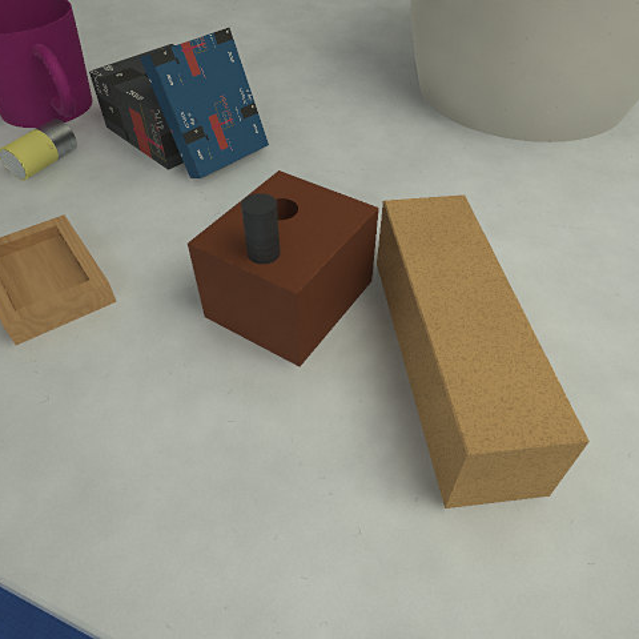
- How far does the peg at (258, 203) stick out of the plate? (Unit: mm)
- 30 mm.
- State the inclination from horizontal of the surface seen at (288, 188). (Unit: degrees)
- 0°.
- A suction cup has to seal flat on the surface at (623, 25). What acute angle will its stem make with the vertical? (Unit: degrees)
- 84°.
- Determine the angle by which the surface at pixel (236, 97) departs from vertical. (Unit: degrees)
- 24°.
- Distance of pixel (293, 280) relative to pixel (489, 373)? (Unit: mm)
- 98 mm.
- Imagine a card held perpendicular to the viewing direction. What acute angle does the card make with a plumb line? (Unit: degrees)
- 48°.
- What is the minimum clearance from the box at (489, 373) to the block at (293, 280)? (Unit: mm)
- 6 mm.
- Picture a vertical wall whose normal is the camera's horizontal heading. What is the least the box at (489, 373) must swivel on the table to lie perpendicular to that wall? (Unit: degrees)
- 7°.
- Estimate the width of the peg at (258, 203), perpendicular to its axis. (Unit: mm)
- 16 mm.
